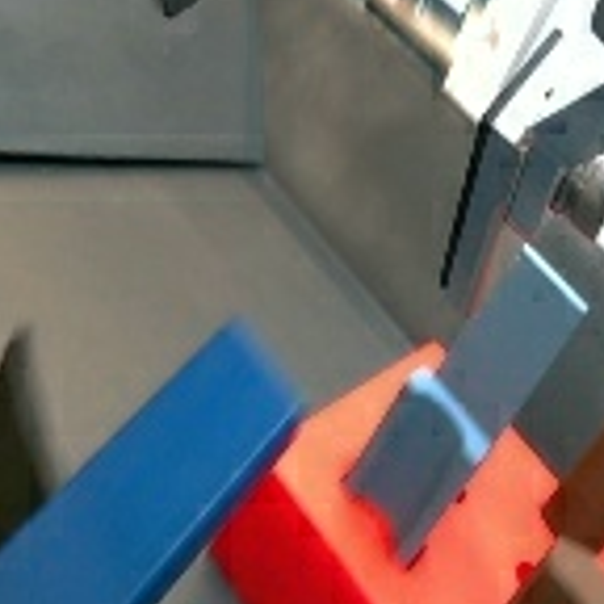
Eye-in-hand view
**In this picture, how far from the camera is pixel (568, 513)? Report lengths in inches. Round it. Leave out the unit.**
15

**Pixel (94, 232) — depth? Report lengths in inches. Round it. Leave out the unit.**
16

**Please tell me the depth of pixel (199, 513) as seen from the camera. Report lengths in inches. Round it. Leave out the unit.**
7

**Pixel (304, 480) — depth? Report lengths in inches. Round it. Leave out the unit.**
11

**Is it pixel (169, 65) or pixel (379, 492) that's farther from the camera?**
pixel (169, 65)

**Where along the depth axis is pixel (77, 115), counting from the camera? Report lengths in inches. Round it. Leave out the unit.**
17

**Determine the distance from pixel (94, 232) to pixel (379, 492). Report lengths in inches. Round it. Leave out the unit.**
8

